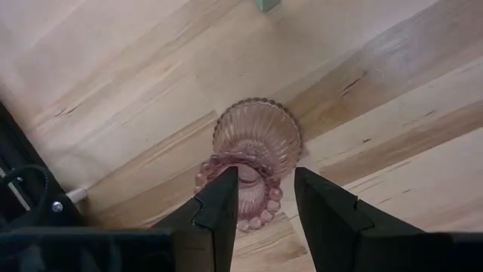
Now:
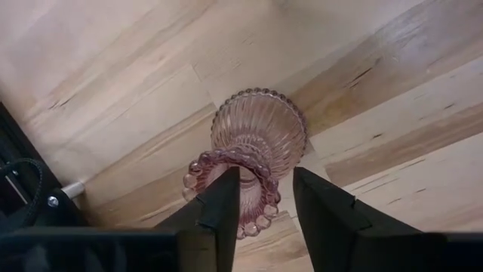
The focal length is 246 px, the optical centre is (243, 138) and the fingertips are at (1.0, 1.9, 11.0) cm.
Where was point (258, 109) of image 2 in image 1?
[258, 117]
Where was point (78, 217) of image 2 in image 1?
[82, 221]
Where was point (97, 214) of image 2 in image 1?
[100, 219]
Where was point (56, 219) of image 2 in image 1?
[59, 223]
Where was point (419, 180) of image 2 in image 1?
[406, 181]
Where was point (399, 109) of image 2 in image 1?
[385, 116]
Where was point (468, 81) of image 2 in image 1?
[445, 90]
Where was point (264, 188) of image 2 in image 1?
[267, 185]
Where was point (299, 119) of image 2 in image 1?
[295, 126]
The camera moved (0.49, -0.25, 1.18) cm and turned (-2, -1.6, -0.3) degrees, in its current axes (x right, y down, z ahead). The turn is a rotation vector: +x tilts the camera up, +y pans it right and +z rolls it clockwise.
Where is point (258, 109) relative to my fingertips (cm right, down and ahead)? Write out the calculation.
Same point in image 1: (258, 117)
Lens distortion: small
Without the rotation = (258, 117) rotated by (2, 1.6, 0.3) degrees = (265, 108)
Disparity in x = 265 − 258 = 7 px, too small to triangulate
Depth ≈ 15.1 cm
Right of the camera = (x − centre x) × depth ÷ focal length = (258 − 243) × 15.1 ÷ 246 = 0.9 cm
Down from the camera = (y − centre y) × depth ÷ focal length = (109 − 138) × 15.1 ÷ 246 = -1.8 cm
Offset = (right, down, depth) − fingertips = (0.9, -1.8, 15.1) − (1.0, 1.9, 11.0) = (-0.1, -3.7, 4.1) cm
Would the fingertips close on that exact spot? no
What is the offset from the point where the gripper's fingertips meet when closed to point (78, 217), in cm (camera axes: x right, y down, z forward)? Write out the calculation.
Same point in image 1: (82, 221)
Lens distortion: small
Without the rotation = (82, 221) rotated by (2, 1.6, 0.3) degrees = (93, 209)
Disparity in x = 93 − 78 = 15 px
Pixels from centre = 93 − 243 = -150 px
Depth = (focal length × move right − pixels from centre × move ahead) ÷ disparity = (246 × 0.49 − (-150) × 1.18) ÷ 15 = (120.54 − (-177)) ÷ 15 = 297.54 ÷ 15 = 19.8 cm
Right of the camera ≈ -13.4 cm
Down from the camera ≈ 6.4 cm
Offset = (right, down, depth) − fingertips = (-13.4, 6.4, 19.8) − (1.0, 1.9, 11.0) = (-14.4, 4.5, 8.8) cm
Would the fingertips close on that exact spot? no
